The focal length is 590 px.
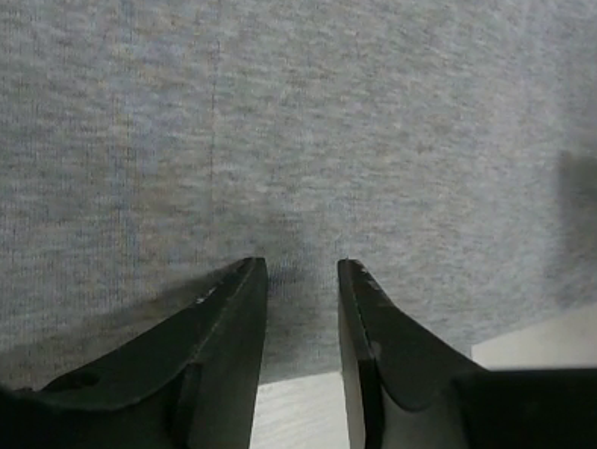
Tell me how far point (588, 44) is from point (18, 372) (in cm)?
24.1

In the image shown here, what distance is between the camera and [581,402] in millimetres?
32

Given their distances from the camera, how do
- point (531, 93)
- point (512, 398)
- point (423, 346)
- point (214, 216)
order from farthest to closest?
1. point (531, 93)
2. point (214, 216)
3. point (423, 346)
4. point (512, 398)

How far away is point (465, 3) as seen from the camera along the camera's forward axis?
18.4cm

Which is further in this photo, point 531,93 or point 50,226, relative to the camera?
point 531,93

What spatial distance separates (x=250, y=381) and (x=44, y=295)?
0.05m

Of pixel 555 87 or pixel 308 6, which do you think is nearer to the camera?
pixel 308 6

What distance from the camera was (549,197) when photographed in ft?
0.76

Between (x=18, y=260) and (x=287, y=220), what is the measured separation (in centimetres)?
6.4

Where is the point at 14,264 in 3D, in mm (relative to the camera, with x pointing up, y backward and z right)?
(-7, -111, -53)

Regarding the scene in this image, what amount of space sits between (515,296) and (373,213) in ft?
0.29

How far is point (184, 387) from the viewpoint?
3.00 inches

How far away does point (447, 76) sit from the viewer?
18.2 centimetres

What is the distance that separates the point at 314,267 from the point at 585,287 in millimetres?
168

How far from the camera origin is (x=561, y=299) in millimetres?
252

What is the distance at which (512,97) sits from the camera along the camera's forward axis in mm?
207

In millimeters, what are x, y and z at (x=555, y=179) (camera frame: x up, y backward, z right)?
(18, -235, 104)

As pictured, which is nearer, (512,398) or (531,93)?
(512,398)

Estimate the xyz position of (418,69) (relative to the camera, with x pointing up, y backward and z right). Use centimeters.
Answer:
(4.6, -17.3, 3.6)

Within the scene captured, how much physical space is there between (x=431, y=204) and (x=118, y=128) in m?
0.10

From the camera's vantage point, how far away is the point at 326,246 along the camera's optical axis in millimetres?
161

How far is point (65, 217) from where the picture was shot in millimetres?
116

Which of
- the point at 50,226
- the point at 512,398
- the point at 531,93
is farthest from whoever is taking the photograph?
the point at 531,93
